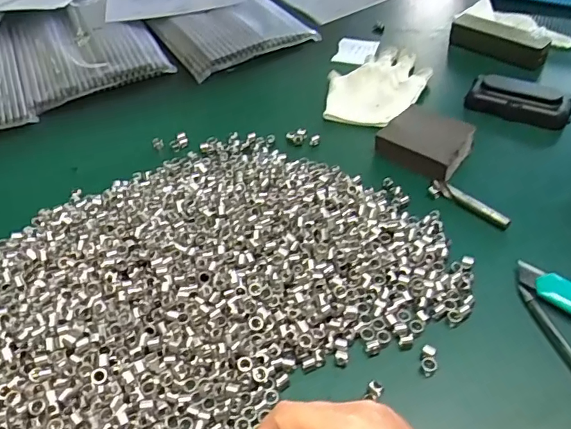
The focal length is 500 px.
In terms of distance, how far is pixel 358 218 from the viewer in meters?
0.446

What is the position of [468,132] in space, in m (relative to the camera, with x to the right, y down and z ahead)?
(0.186, -0.083, 0.511)

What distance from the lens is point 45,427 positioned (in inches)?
12.85

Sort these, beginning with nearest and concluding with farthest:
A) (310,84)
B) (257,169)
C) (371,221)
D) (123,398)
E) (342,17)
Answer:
1. (123,398)
2. (371,221)
3. (257,169)
4. (310,84)
5. (342,17)

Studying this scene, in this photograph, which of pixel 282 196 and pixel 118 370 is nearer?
pixel 118 370

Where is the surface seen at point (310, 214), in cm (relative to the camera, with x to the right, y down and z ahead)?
(2.3, 0.0, 44.7)

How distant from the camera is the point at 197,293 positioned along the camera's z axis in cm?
39.6

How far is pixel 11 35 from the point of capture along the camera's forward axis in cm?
74.2

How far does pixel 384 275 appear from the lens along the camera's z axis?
16.03 inches

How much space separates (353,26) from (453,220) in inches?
15.21

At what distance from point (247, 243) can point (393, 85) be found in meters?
0.309

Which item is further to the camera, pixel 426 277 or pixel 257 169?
pixel 257 169

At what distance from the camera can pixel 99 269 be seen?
404 millimetres

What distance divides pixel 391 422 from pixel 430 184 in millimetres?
276

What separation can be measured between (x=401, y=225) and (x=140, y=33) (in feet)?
1.642

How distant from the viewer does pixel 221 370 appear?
1.166 feet

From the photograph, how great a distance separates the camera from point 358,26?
28.41 inches

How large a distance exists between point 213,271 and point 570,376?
269 mm

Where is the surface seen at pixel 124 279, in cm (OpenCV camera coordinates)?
(-12.9, 5.2, 40.3)

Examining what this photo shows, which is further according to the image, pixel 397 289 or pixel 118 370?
pixel 397 289

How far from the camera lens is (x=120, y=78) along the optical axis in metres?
0.657

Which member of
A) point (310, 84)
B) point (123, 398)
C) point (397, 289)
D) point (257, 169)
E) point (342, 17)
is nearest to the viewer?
point (123, 398)

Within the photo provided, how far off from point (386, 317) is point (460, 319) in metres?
0.055
